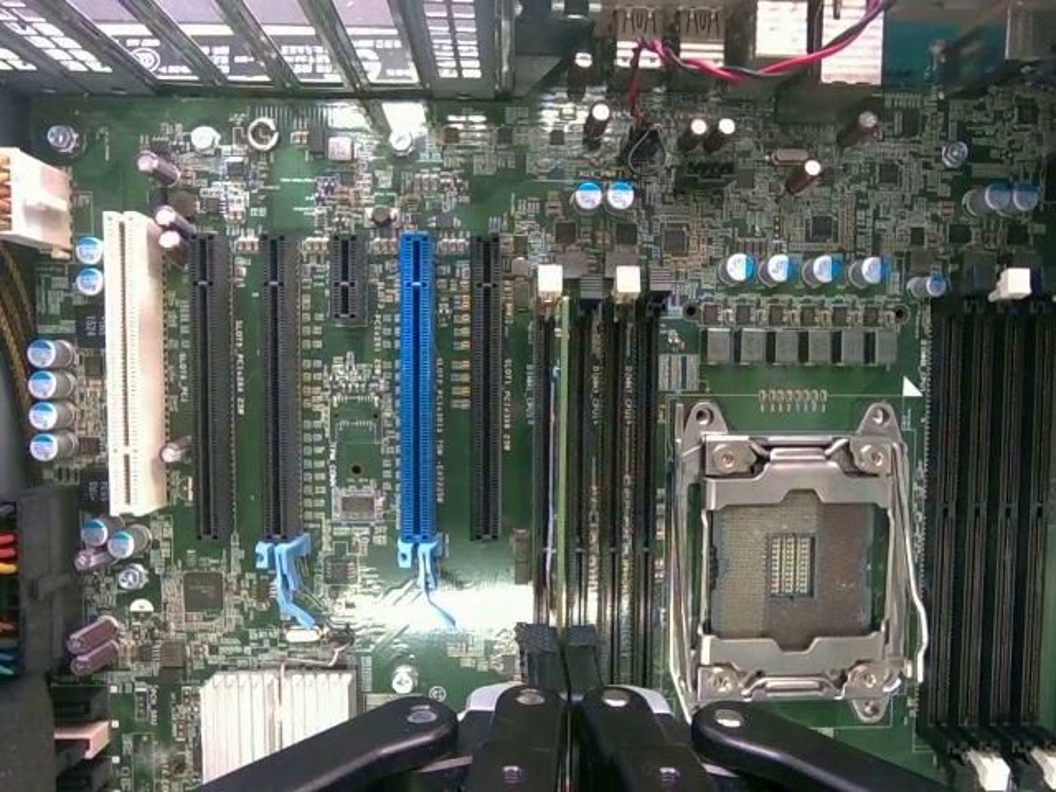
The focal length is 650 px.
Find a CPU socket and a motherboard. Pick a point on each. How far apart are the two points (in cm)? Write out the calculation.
CPU socket: at (794, 593), depth ~ 20.4 cm
Motherboard: at (423, 388), depth ~ 19.3 cm
Gap in the image plane ~ 13.2 cm
Depth gap = 20.4 - 19.3 = 1.1 cm
Straight-line distance = sqrt(gap in the image plane**2 + depth gap**2) = sqrt(13.2**2 + 1.1**2) = 13.2 cm
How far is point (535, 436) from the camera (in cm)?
20.2
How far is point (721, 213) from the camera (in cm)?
20.1
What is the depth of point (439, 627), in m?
0.20
